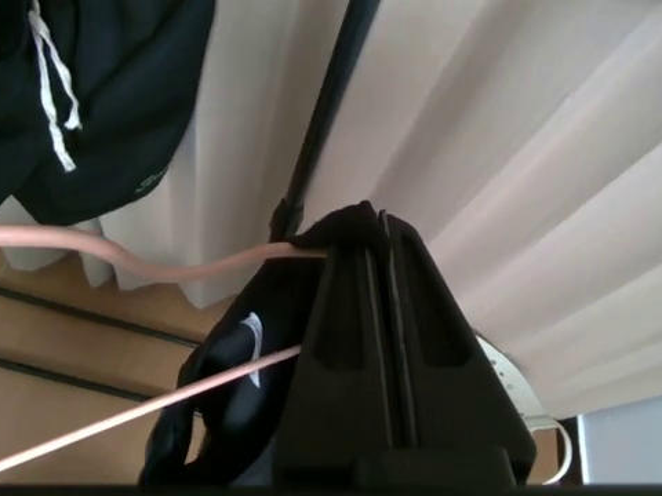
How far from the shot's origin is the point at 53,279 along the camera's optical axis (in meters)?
1.21

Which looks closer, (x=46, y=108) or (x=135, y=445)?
(x=46, y=108)

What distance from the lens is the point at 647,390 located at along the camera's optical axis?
1107 mm

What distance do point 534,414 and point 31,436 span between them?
3.840 feet

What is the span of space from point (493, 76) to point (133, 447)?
109.5 cm

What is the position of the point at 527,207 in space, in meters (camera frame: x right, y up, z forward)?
(0.320, 0.066, 0.724)

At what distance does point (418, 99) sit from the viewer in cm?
64.0

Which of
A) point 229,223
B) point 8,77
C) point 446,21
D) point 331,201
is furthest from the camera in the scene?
point 229,223

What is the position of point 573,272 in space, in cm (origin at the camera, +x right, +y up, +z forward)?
(44.9, -4.5, 82.2)

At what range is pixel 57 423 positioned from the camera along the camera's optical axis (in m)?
1.06

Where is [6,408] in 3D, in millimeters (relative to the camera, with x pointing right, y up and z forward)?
(-746, -370, 1043)

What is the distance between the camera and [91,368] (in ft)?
3.73

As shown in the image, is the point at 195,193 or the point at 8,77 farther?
the point at 195,193

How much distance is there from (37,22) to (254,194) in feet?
1.74

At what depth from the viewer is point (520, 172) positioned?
66.3 centimetres

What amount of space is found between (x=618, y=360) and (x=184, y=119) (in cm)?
104.2

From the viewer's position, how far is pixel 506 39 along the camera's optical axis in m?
0.51

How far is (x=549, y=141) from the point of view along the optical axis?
1.960ft

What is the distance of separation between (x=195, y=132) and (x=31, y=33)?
0.990ft

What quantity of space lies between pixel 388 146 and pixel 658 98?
0.36 meters

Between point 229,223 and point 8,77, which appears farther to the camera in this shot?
point 229,223

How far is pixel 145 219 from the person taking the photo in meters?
0.97

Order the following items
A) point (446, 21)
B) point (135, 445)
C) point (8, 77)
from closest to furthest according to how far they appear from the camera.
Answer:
point (8, 77), point (446, 21), point (135, 445)
